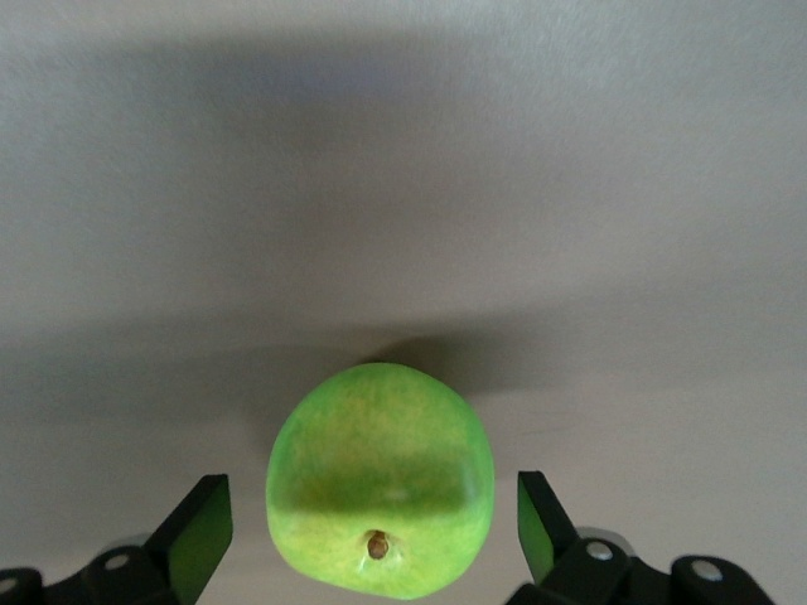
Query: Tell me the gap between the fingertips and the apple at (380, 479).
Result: 2.1cm
